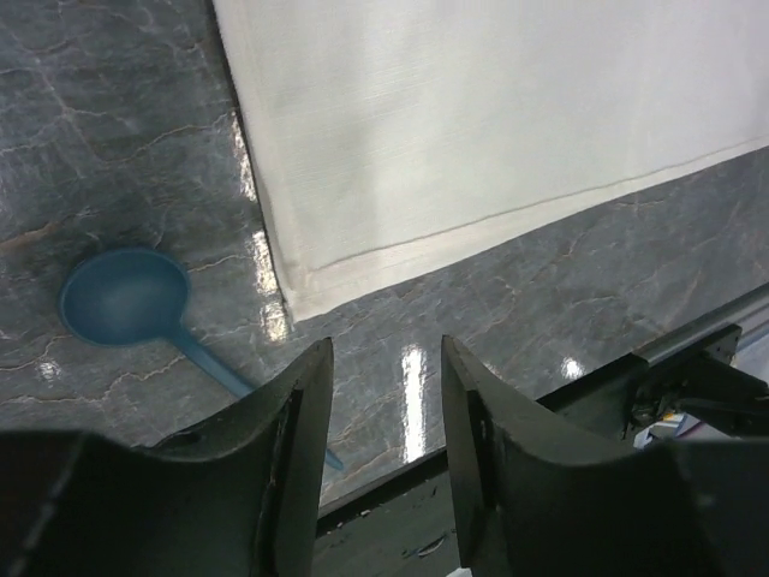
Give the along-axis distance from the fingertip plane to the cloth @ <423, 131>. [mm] Roughly 113 mm ahead of the tips.
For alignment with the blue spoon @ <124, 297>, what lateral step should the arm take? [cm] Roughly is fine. Maybe 9 cm to the left.
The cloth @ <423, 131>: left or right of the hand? Right, judging by the image.
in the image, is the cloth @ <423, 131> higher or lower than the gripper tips In the image, the cloth @ <423, 131> appears higher than the gripper tips.
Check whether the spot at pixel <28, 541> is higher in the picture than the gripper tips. No.
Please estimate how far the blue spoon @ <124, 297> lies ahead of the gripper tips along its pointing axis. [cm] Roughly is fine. Looks like 2 cm.
